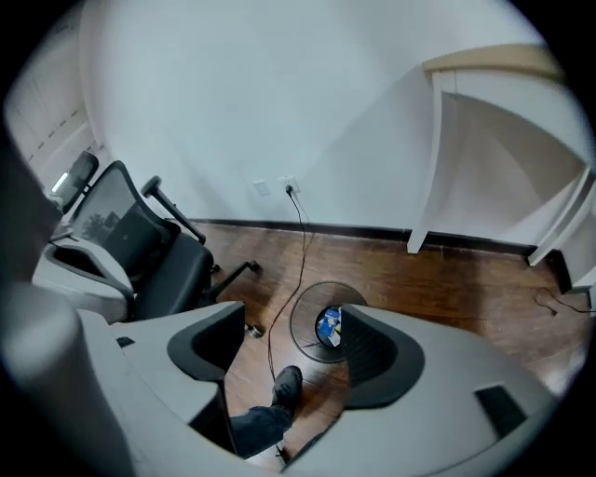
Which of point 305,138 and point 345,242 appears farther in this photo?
point 345,242

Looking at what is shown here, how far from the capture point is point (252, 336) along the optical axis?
2.042 ft

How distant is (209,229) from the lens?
149.3 cm

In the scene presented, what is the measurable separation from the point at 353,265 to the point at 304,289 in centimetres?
27.7

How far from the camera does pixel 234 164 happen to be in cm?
68.2

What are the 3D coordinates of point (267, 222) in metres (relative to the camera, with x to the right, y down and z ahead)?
(-0.203, -0.108, 1.024)

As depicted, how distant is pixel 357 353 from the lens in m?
0.061

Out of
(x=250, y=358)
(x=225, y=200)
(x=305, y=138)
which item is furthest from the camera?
(x=225, y=200)

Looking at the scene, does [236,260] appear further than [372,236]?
Yes

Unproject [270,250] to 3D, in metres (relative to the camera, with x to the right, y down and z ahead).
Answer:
(-0.168, 0.093, 0.948)

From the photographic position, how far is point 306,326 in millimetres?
580

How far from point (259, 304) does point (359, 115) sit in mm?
941

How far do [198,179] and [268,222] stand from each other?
65.7 cm

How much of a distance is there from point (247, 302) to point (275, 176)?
0.722 meters

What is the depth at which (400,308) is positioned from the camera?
0.472 meters

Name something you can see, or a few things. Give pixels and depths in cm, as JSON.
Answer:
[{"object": "bin", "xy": [323, 324], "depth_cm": 51.8}]

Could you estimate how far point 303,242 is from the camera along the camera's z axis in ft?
2.906

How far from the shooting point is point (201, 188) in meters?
1.013
